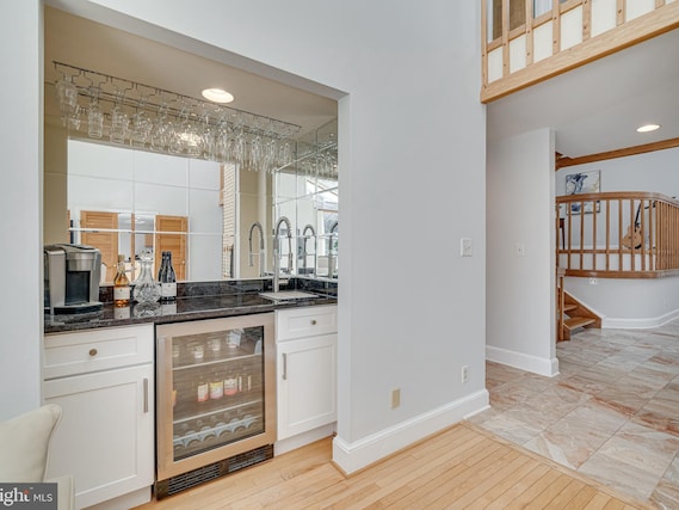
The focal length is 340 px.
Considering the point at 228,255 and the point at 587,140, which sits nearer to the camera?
the point at 228,255

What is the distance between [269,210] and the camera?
9.39 feet

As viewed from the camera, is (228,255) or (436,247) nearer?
(436,247)

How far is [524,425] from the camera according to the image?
2249mm

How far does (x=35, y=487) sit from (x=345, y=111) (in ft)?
6.05

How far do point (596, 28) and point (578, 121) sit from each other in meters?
1.20

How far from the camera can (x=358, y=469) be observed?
6.13 feet

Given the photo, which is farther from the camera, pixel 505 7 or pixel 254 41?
pixel 505 7

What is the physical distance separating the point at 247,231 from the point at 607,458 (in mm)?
2770

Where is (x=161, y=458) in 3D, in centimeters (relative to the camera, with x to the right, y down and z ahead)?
(-85, 98, 169)

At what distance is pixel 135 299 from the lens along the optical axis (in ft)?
7.08

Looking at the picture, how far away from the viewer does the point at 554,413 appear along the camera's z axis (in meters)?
2.39

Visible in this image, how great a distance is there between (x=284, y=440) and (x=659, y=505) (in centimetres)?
188

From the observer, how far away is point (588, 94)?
7.78 feet

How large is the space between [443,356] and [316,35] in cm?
205

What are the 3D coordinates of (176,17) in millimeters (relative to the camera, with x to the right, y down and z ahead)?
(-643, -941, 1393)

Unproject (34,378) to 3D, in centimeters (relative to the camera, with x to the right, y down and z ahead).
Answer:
(-100, 41, 118)

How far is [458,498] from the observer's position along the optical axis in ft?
5.39

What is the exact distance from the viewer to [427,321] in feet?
7.16

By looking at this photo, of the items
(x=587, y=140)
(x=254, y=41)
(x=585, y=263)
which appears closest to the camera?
(x=254, y=41)

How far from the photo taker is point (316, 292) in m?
2.64

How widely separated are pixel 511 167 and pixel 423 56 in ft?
5.77

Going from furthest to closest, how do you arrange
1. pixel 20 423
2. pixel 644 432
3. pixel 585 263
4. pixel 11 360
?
pixel 585 263, pixel 644 432, pixel 11 360, pixel 20 423
